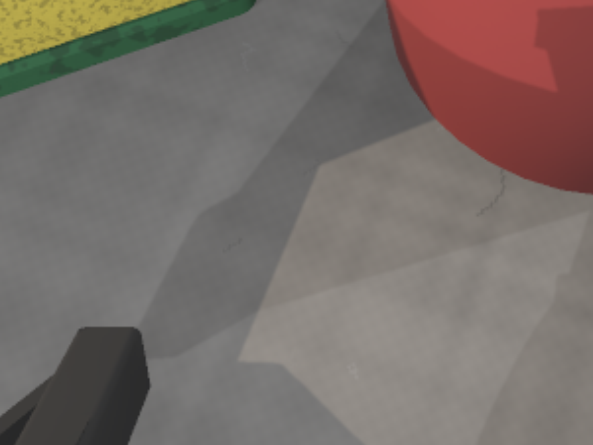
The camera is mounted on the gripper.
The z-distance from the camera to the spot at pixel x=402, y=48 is 11.7 cm.
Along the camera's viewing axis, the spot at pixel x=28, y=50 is 12.0 cm out.
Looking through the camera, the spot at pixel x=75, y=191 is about 12.1 cm away.
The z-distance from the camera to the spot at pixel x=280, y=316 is 11.2 cm.
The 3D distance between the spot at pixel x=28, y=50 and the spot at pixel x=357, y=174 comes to 4.7 cm.
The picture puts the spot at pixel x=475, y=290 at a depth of 11.2 cm.
